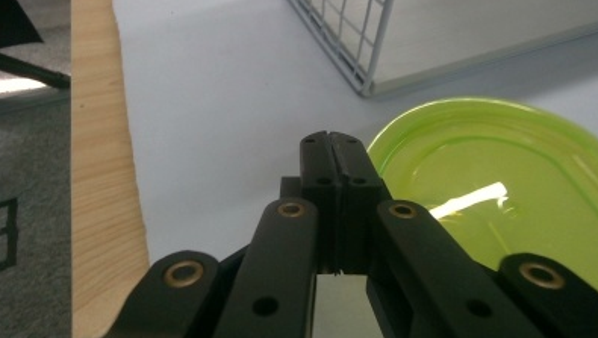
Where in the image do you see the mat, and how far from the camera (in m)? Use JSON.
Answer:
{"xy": [212, 100], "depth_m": 0.218}

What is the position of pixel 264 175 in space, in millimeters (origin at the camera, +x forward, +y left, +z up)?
(188, 20, -3)

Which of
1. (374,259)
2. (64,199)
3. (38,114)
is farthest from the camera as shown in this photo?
(38,114)

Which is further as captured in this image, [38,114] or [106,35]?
[38,114]

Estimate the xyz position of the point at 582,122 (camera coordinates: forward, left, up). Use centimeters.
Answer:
(21.9, -19.4, 3.2)

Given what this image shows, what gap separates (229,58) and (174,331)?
0.728 feet

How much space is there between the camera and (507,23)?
25.4 cm

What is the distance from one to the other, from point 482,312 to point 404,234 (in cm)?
2.1

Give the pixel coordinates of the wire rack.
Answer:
(341, 38)

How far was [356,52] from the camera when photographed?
0.227 m

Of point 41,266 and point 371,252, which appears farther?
point 41,266

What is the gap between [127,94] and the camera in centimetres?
22.1

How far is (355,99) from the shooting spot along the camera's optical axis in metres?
0.223

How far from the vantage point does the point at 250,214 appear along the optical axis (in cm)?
17.5

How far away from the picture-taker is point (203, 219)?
17.2 cm

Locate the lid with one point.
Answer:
[507,191]

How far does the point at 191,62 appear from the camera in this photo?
23.7 cm

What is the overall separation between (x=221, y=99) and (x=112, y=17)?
0.157 metres

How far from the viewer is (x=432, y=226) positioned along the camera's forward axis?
7.1 cm

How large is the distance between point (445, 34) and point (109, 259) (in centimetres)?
26.7
